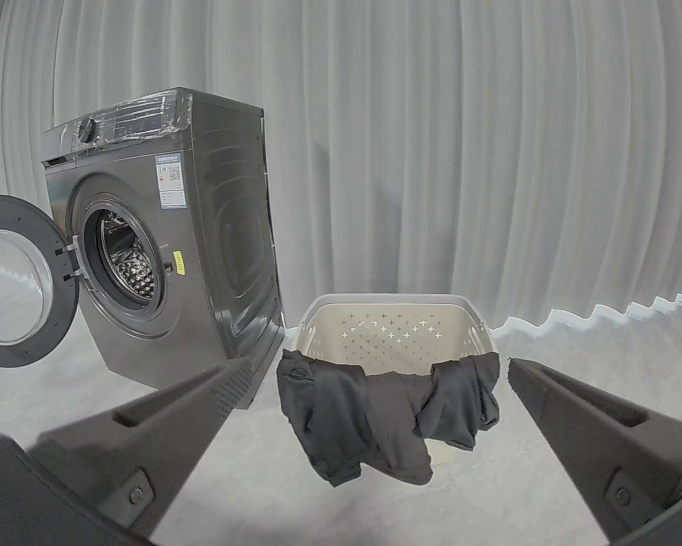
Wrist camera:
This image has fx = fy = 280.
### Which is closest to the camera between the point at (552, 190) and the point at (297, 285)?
point at (552, 190)

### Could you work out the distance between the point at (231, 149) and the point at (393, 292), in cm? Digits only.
71.8

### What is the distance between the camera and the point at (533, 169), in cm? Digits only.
72.0

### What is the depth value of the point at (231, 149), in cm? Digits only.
63.8

